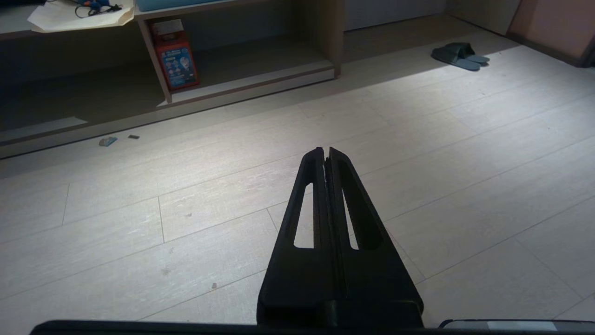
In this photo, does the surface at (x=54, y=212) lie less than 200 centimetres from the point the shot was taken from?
Yes
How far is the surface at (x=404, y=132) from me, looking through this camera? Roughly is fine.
Estimated at 121 centimetres.
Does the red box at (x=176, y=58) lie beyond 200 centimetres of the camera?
No
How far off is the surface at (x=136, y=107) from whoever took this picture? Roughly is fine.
125 centimetres, roughly.
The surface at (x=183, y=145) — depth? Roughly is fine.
118 centimetres, roughly.
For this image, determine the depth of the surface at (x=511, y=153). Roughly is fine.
Roughly 112 centimetres.
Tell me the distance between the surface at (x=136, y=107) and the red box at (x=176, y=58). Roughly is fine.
Best guess: 26 centimetres.
